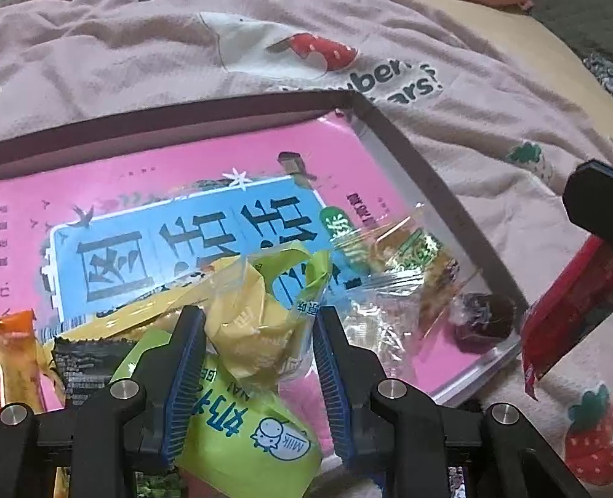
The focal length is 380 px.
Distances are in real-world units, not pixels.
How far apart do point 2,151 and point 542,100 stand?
583 millimetres

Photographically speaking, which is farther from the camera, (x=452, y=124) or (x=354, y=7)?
(x=354, y=7)

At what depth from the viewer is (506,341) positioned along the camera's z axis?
19.6cm

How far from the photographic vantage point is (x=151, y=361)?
0.290 ft

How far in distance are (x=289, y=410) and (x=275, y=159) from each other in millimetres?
180

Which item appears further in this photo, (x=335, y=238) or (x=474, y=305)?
(x=335, y=238)

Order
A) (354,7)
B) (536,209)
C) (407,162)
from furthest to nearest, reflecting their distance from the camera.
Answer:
(354,7)
(536,209)
(407,162)

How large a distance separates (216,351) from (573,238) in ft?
1.074

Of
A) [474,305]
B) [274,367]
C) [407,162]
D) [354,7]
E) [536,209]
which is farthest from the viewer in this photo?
[354,7]

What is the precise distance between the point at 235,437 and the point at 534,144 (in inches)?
14.17

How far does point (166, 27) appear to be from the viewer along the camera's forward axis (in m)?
0.294

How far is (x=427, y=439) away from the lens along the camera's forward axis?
2.63 inches

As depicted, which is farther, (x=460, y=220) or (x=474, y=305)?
(x=460, y=220)

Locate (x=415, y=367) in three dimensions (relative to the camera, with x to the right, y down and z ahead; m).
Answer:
(0.060, 0.064, 0.193)

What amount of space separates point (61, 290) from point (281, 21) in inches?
13.95

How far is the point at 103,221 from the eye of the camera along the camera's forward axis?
0.639 ft

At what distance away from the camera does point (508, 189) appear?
30.7 cm

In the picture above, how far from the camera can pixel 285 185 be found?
0.801 feet

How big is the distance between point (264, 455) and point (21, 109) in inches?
11.57

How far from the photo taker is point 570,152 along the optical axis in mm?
351

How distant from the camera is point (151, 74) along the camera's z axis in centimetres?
28.4

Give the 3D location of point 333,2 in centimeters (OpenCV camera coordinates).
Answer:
(4.3, -31.2, 41.2)

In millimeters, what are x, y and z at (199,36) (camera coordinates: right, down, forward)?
(-96, -197, 302)
